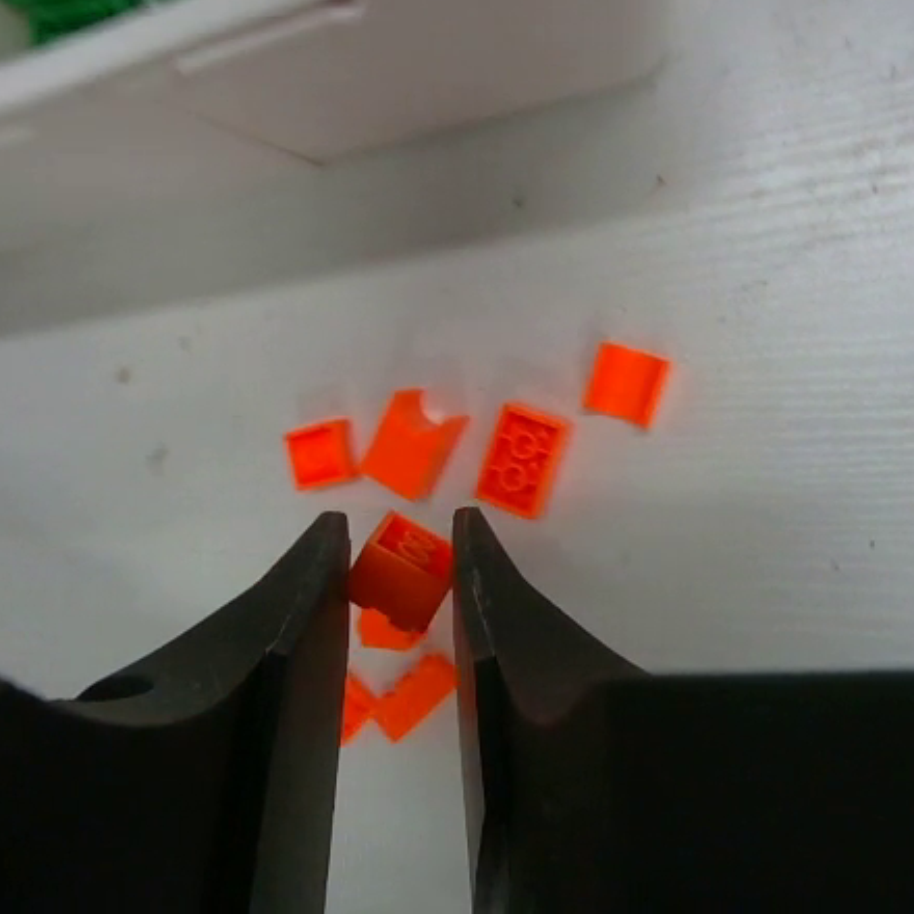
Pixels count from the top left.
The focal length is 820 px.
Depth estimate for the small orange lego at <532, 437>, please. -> 18.8 centimetres
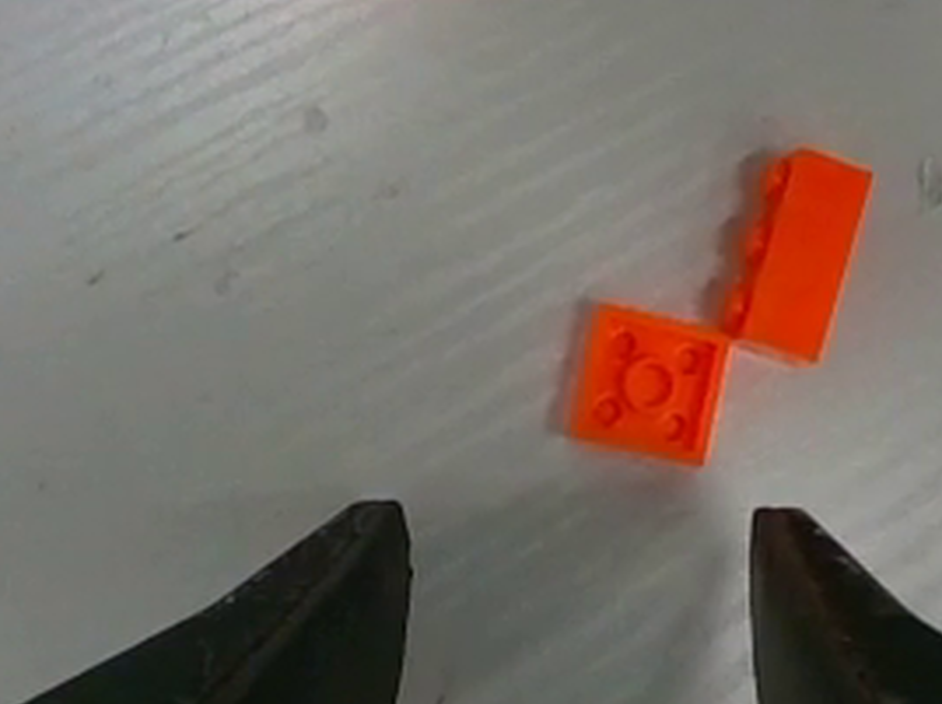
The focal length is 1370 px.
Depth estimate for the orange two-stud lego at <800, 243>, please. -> 16.1 centimetres
